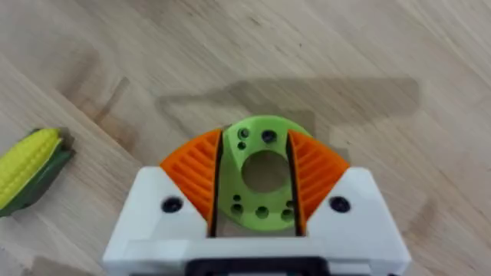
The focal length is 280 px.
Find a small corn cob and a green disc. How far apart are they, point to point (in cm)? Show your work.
Small corn cob: at (33, 162), depth ≈ 20.6 cm
Green disc: at (258, 134), depth ≈ 20.0 cm
Offset across the image ≈ 16.6 cm
Depth offset = 20.6 - 20.0 = 0.6 cm
Straight-line distance = sqrt(offset across the image^2 + depth offset^2) = sqrt(16.6^2 + 0.6^2) = 16.6 cm
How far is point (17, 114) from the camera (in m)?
0.227
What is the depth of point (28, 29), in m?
0.220
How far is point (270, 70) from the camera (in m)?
0.219
